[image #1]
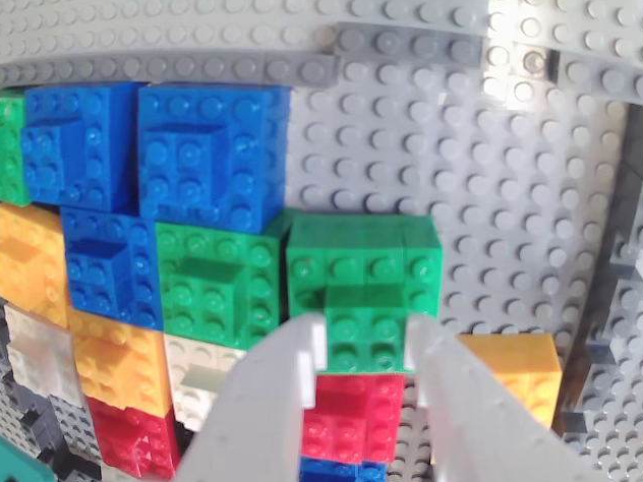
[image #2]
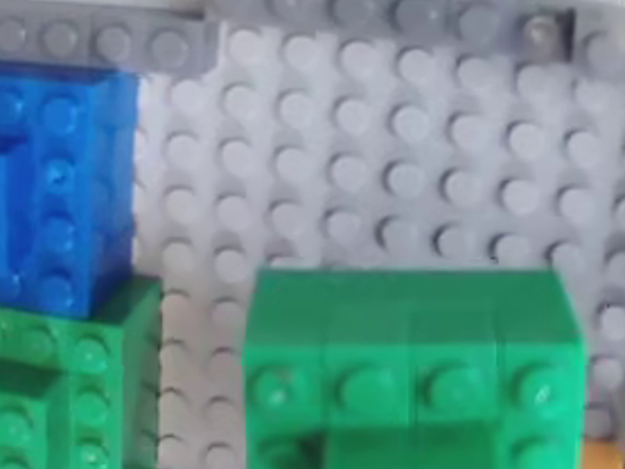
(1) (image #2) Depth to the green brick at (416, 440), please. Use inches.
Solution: Somewhere near 4.3 in.
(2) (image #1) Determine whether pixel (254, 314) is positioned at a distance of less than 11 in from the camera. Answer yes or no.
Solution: yes
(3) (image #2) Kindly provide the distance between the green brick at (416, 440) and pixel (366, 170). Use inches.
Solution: Around 2.5 in.
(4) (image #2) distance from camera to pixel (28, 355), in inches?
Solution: Close to 6.4 in.
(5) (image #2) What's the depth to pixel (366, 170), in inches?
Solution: It's 6.5 in away.
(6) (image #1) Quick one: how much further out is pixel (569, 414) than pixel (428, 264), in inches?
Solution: 0.9 in more distance.
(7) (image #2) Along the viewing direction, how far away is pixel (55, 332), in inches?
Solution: Looks like 6.3 in.
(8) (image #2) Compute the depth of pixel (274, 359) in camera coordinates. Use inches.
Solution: Depth: 4.4 in.
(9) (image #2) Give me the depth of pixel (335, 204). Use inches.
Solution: Approximately 6.6 in.
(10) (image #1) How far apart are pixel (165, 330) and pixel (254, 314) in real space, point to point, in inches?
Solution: It's about 1.0 in.
